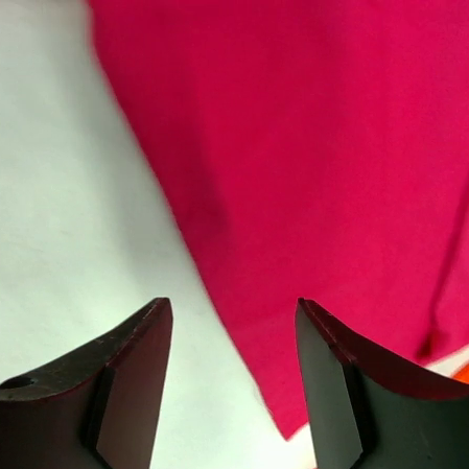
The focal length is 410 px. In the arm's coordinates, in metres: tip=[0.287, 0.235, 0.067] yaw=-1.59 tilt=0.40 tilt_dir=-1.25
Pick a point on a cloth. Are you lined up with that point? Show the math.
Cloth: at (354, 156)
Where the gripper would land: (187, 220)
Offset right in the picture ≈ 0.085 m
Offset up in the picture ≈ 0.015 m
Picture right, in the arm's axes = (cos(yaw), sin(yaw)) = (cos(-1.59), sin(-1.59)) = (-0.019, -1.000)
Picture up, in the arm's axes = (-sin(yaw), cos(yaw)) = (1.000, -0.019)
Move = offset right * picture right + offset up * picture up = 0.085 * (-0.019, -1.000) + 0.015 * (1.000, -0.019) = (0.013, -0.085) m
Goal = tip + move = (0.287, 0.235) + (0.013, -0.085) = (0.300, 0.150) m
Distance to move = sqrt(0.013^2 + (-0.085)^2) = 0.086 m
Lined up (within 0.02 m)? 0.086 >= 0.02, so no
